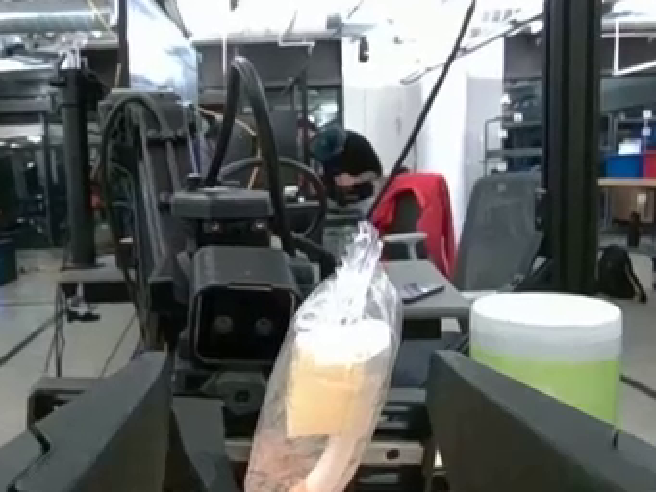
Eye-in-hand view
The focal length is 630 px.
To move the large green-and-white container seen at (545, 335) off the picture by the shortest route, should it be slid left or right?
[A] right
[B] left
[A] right
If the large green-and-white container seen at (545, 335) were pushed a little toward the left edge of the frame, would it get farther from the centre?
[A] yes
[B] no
[B] no
